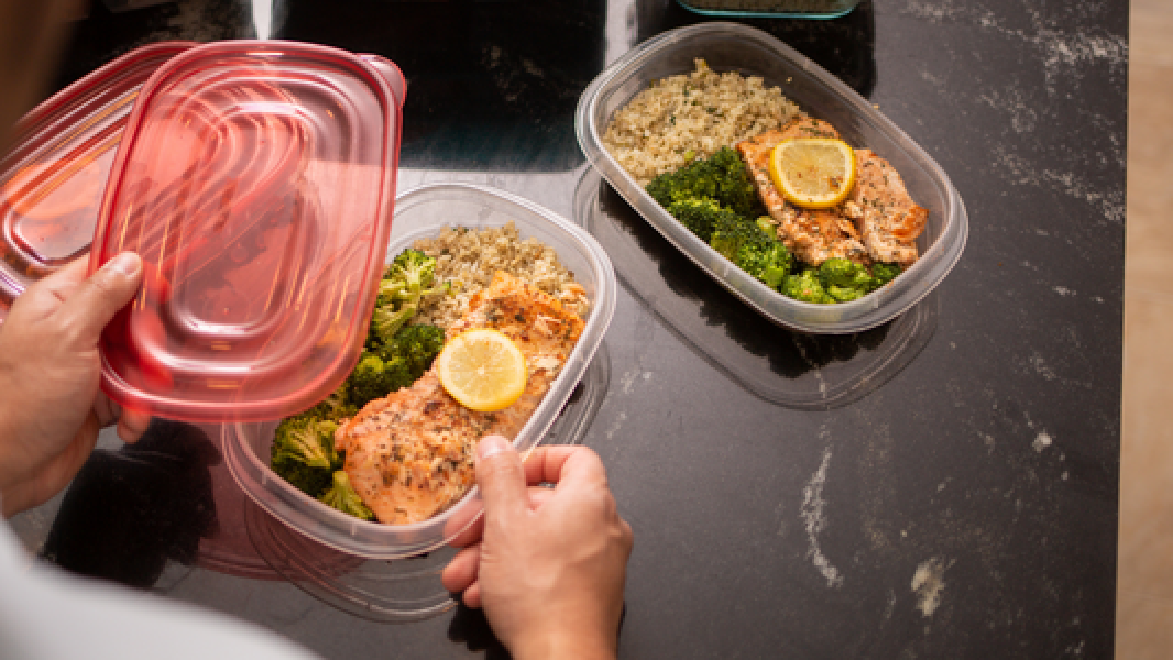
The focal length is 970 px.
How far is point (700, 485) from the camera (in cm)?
52.1
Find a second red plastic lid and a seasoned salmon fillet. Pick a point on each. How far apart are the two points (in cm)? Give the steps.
Second red plastic lid: at (251, 227), depth ≈ 45.6 cm
Seasoned salmon fillet: at (441, 430), depth ≈ 48.1 cm
Offset across the image ≈ 13.0 cm
Depth offset = 48.1 - 45.6 = 2.5 cm
Distance = √(offset across the image² + depth offset²) = √(13.0² + 2.5²) = 13.2 cm
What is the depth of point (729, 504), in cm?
51.8
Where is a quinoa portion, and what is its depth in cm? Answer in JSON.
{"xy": [692, 119], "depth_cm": 58.5}
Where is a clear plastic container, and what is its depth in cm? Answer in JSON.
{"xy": [542, 421], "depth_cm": 49.6}
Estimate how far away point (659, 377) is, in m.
0.54
